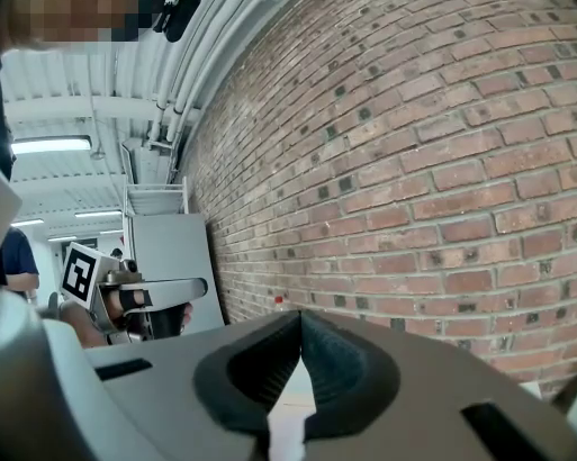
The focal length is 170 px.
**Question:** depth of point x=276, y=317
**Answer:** approx. 3.9 in

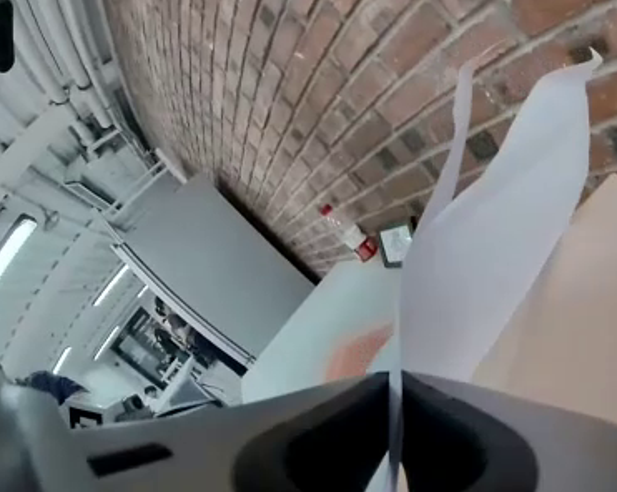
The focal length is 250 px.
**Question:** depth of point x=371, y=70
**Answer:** approx. 12.9 in

